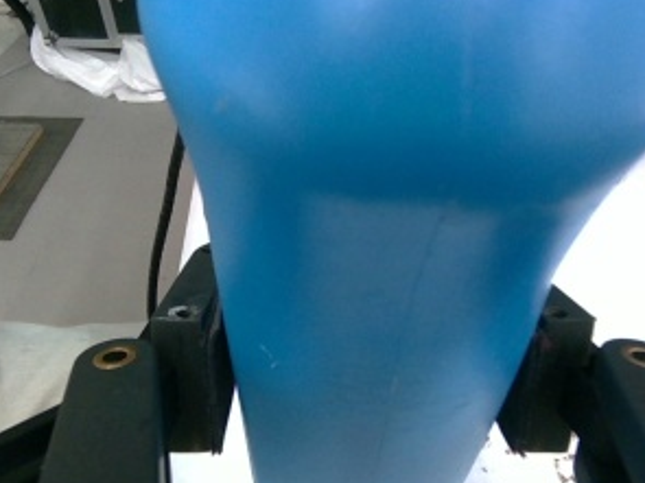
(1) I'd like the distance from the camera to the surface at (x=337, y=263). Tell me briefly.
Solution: About 4.8 centimetres from the camera.
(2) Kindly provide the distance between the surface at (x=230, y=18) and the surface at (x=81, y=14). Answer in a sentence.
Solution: It comes to 210.1 centimetres.
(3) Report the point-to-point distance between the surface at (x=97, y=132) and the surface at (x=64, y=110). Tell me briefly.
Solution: Around 21.9 centimetres, point to point.
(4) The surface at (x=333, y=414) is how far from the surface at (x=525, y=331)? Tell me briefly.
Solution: ~2.9 centimetres
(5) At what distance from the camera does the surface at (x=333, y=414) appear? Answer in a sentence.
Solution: The camera is 6.7 centimetres from the surface at (x=333, y=414).
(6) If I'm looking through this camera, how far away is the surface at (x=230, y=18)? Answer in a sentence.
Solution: The depth is 3.7 centimetres.
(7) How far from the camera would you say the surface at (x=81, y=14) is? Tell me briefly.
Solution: Estimated at 174.4 centimetres.
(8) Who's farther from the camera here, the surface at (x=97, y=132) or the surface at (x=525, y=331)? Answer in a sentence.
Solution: The surface at (x=97, y=132) is the farther one.
